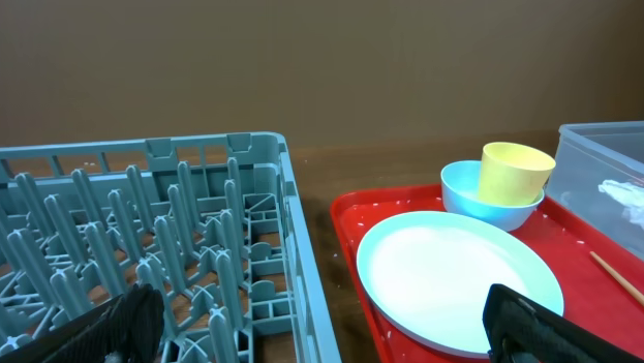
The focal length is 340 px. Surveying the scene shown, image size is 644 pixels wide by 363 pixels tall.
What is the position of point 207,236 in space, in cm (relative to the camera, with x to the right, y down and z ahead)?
(-12.5, 6.0, 36.6)

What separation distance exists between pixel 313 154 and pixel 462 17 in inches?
13.73

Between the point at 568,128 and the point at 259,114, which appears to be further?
the point at 259,114

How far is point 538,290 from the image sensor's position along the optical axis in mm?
312

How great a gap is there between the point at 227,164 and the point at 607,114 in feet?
2.703

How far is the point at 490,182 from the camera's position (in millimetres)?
396

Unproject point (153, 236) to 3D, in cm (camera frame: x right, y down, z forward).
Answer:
(-19.5, 6.3, 38.8)

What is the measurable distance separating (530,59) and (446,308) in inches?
22.00

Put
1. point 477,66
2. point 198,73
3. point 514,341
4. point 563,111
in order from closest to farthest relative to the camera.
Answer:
point 514,341 → point 198,73 → point 477,66 → point 563,111

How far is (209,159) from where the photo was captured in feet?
1.472

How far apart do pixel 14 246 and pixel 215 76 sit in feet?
1.208

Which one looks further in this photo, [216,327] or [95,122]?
[95,122]

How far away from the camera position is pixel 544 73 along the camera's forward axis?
653 millimetres

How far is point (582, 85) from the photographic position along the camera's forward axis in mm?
683

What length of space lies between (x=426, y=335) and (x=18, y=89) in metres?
0.640

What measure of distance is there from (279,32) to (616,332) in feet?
1.789

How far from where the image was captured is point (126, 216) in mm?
323

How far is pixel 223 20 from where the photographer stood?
50.7 centimetres

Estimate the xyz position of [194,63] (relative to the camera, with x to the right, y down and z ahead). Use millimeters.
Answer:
(-200, -185, 528)

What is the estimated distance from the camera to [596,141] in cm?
44.3

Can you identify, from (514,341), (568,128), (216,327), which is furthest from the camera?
(568,128)

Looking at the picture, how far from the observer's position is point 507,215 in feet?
1.242

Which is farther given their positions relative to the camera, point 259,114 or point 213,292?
point 259,114
